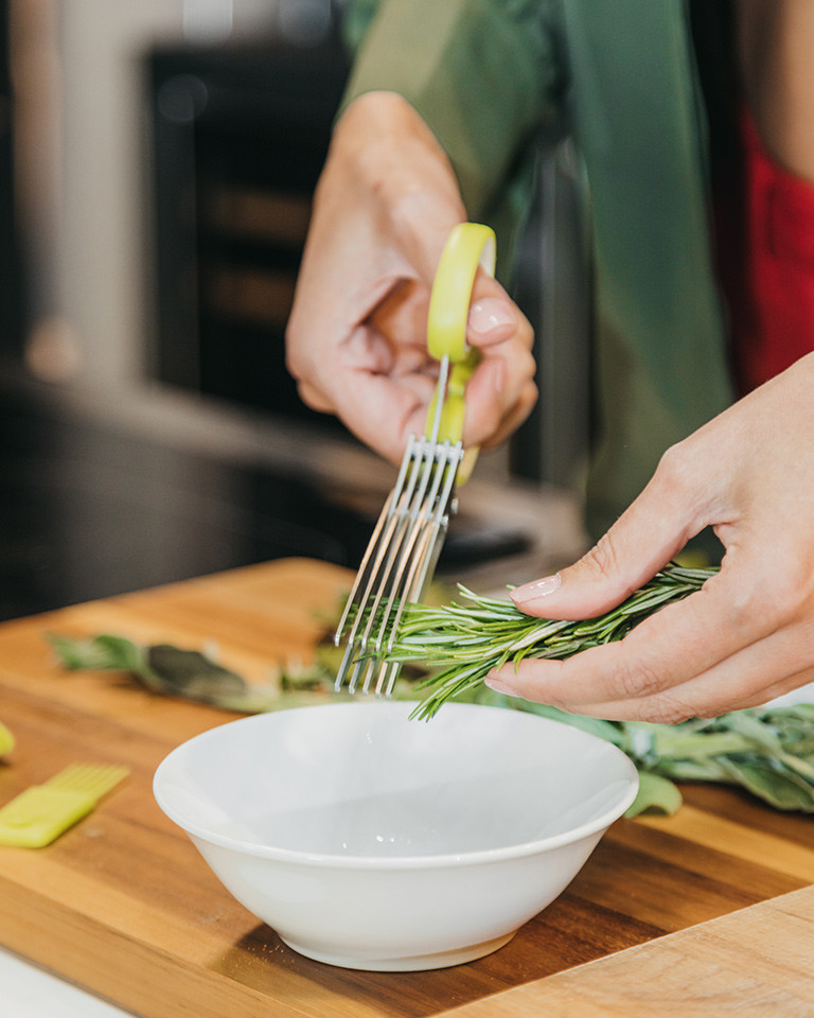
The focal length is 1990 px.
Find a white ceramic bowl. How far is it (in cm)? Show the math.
Location: (395, 823)
Edge pixels: (171, 819), (620, 814)
Span in pixels = √((620 - 171)² + (819 - 814)²) = 449 px
Actual span ≈ 14.9 cm
Distance from the camera = focal length · actual span / span in pixels = 1990 · 14.9 / 449 = 66.0 cm
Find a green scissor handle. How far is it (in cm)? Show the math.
Location: (455, 318)
Edge pixels: (442, 441), (467, 223)
Span in pixels = √((467 - 442)² + (441 - 223)²) = 219 px
Actual span ≈ 7.9 cm
Distance from the camera = focal length · actual span / span in pixels = 1990 · 7.9 / 219 = 71.8 cm
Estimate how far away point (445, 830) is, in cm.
68.5
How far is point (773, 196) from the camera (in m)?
0.931
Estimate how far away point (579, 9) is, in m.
0.978
